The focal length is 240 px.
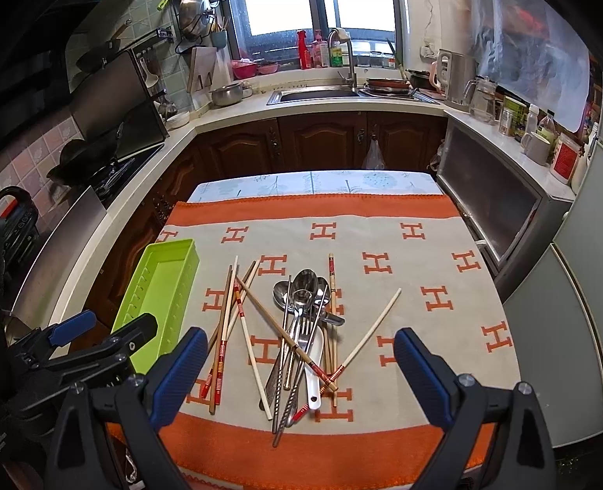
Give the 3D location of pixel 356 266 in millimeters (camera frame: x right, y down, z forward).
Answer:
(90, 35, 379)

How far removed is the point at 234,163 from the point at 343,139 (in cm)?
47.8

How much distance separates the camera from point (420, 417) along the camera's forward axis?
0.670ft

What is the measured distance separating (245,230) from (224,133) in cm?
63.8

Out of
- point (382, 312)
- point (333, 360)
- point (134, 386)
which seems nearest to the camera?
point (134, 386)

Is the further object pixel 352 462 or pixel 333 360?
pixel 333 360

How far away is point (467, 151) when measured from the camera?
723 millimetres

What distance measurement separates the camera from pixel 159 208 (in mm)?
632

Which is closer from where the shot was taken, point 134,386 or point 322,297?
point 134,386

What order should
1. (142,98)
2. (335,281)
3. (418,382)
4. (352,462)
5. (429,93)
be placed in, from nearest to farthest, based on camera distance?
(418,382), (352,462), (335,281), (142,98), (429,93)

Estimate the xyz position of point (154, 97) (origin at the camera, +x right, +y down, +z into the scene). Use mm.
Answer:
(-446, -464, 526)

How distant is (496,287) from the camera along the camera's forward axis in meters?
0.606

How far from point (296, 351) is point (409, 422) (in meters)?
0.172

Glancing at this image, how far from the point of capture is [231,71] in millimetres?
1105

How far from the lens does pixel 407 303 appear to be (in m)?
0.321

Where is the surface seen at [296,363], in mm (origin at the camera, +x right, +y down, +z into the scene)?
(-7, 151, 277)

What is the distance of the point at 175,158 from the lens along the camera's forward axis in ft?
2.292

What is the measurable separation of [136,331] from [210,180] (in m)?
0.997

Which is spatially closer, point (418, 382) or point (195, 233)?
point (418, 382)

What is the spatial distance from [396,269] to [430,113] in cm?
86.8

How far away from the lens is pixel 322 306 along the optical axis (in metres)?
0.324

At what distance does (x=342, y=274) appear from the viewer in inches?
14.61

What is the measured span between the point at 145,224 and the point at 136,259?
0.105m
